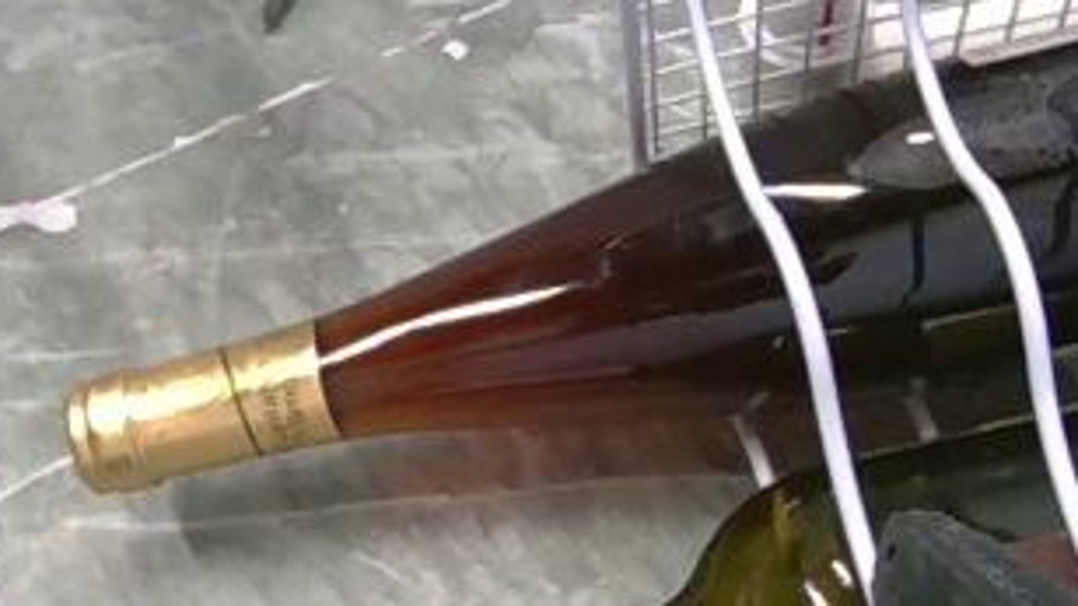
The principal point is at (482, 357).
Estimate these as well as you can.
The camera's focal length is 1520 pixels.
### What translation vector, in centimeters, points from the camera to the bottle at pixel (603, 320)? Axes: x right, y down, z forward.
(2.7, -0.8, 34.0)

